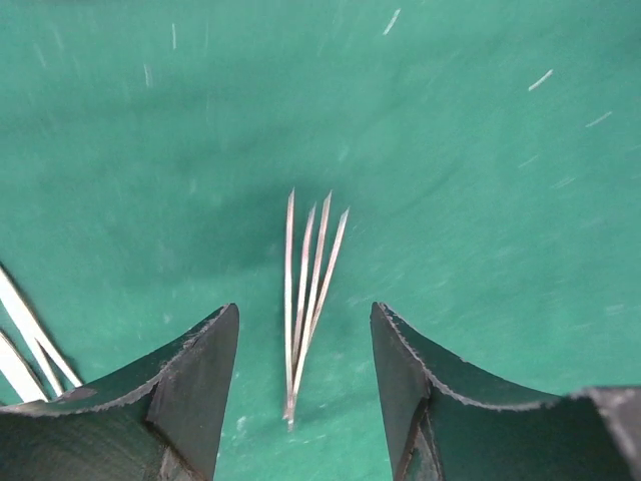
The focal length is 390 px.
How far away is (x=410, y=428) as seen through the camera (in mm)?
88

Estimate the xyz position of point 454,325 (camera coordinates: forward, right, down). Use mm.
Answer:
(228, 75, 48)

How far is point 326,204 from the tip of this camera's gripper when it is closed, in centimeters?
5.9

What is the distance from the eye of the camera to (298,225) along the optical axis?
0.189 metres

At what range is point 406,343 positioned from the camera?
10.0 centimetres

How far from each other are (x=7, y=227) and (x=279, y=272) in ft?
0.393

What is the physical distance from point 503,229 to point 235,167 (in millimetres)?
143

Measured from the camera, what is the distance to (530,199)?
0.206 metres

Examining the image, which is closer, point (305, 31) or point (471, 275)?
point (305, 31)

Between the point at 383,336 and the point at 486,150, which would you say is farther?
the point at 486,150

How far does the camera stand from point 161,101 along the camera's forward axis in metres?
0.158

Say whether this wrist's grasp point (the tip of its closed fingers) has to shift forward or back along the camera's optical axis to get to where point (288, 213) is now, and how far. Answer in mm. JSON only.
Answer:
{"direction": "forward", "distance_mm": 37}

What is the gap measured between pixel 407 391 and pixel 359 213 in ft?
0.372

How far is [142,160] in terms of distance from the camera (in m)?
0.165

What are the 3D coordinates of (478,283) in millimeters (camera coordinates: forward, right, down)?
(219, 85, 22)

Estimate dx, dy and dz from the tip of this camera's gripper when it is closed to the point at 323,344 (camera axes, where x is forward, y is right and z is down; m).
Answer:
(0.071, 0.006, 0.032)

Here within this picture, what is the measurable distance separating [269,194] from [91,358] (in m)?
0.125

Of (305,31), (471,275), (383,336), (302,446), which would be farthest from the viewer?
(302,446)

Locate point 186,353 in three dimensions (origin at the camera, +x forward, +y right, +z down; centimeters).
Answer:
(9.4, -3.4, 2.7)

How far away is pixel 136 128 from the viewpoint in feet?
0.525

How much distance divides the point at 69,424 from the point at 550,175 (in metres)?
0.222

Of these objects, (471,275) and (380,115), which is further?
(471,275)

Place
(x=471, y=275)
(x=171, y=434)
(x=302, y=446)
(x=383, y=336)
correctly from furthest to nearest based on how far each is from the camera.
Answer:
(x=302, y=446), (x=471, y=275), (x=383, y=336), (x=171, y=434)

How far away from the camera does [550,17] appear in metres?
0.172

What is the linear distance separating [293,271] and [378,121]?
82 millimetres

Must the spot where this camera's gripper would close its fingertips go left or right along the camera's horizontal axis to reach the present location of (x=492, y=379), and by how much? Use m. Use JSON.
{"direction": "right", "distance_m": 0.042}

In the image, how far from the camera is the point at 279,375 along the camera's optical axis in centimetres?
22.3
